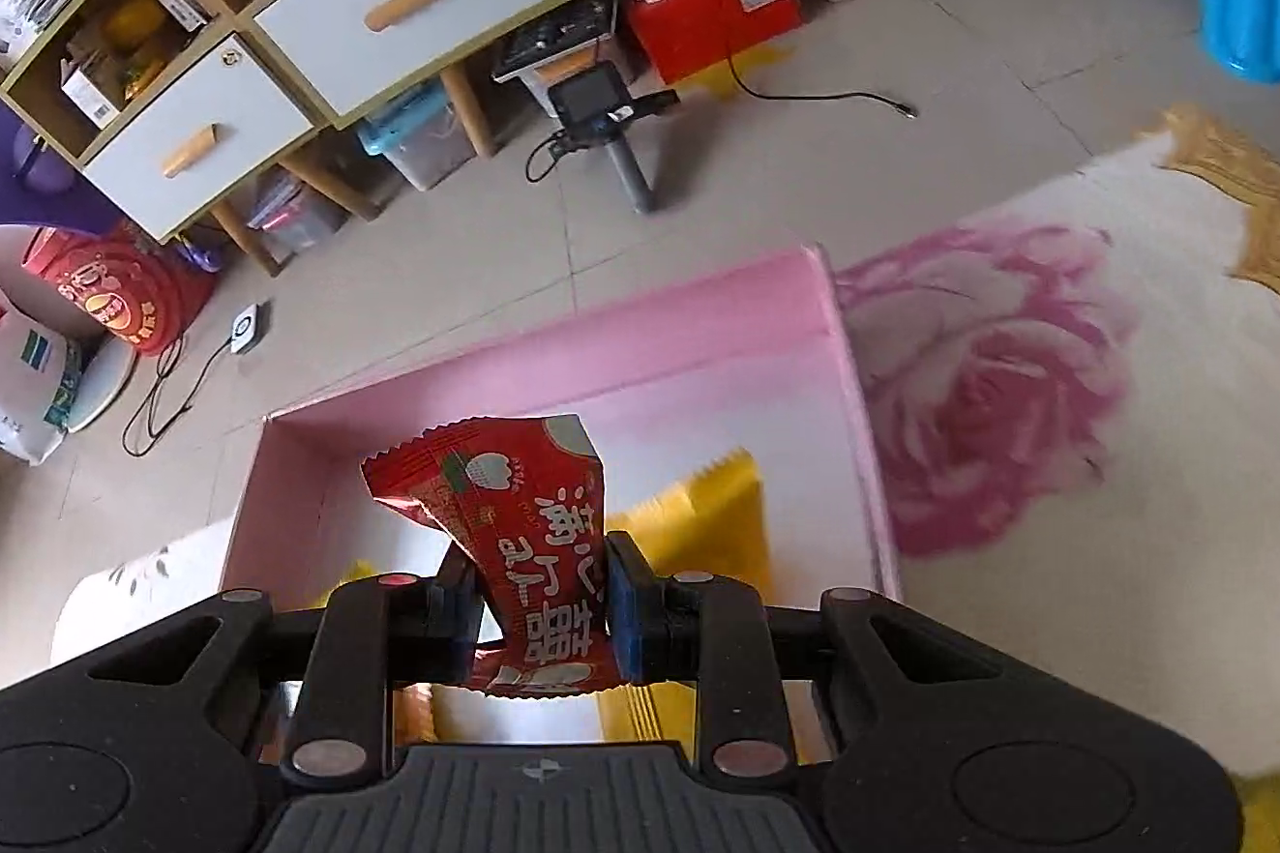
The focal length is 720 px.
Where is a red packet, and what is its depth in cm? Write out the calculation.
Location: (533, 544)
Endpoints: (476, 417), (509, 694)
Span in pixels = √((509 − 476)² + (694 − 417)²) = 279 px
Real span ≈ 5.2 cm
Distance = focal length × real span / span in pixels = 720 × 5.2 / 279 = 13.4 cm
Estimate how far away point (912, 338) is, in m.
0.228
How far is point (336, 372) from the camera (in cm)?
96.1
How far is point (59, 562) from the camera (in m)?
1.141
